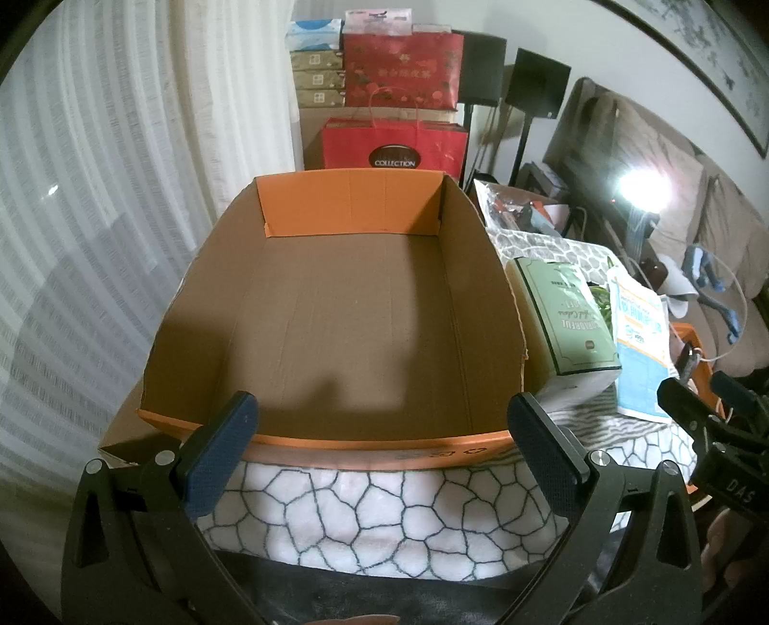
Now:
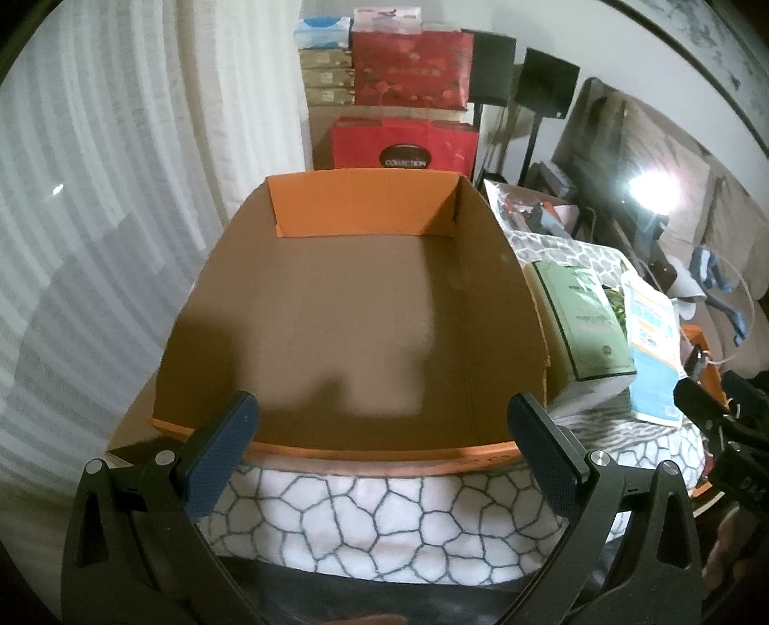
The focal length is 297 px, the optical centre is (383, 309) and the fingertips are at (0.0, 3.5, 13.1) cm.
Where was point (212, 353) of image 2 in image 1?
[201, 350]
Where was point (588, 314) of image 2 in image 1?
[571, 309]
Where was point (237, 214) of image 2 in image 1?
[225, 214]
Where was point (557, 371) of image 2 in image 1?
[538, 366]
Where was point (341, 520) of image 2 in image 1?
[323, 514]
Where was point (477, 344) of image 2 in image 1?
[461, 340]
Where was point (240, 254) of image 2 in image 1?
[228, 253]
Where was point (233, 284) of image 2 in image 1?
[221, 283]
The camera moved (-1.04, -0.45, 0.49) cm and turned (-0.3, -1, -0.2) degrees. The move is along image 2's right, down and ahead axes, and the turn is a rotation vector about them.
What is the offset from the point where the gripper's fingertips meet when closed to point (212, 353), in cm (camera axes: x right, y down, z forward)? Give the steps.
Same point in image 1: (201, 350)
Lens distortion: too large to triangulate
Depth by eye ≈ 21.9 cm
Right of the camera ≈ -14.4 cm
Down from the camera ≈ 3.7 cm
Offset = (right, down, depth) − fingertips = (-14.4, 3.7, 21.9) − (0.0, 3.5, 13.1) = (-14.4, 0.2, 8.8) cm
Would the fingertips close on that exact spot? no
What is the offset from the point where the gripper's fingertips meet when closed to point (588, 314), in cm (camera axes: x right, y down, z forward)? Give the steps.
Same point in image 1: (571, 309)
Lens distortion: too large to triangulate
Depth by eye ≈ 20.7 cm
Right of the camera ≈ 17.3 cm
Down from the camera ≈ 0.4 cm
Offset = (right, down, depth) − fingertips = (17.3, 0.4, 20.7) − (0.0, 3.5, 13.1) = (17.3, -3.1, 7.6) cm
Would the fingertips close on that exact spot? no
